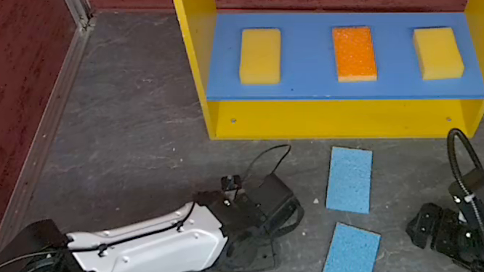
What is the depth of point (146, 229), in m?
0.539
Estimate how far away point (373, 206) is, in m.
0.935
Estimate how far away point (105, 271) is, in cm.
46.9
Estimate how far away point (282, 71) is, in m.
0.943
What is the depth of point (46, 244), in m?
0.460
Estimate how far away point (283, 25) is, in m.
1.007
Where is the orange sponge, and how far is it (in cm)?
(355, 57), 94.3 cm
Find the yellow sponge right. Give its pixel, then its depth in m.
(440, 57), 0.937 m
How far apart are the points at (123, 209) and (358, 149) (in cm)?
44.1
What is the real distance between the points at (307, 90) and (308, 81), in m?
0.016
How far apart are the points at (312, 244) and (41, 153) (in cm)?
58.1
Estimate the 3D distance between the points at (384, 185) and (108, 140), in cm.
53.9
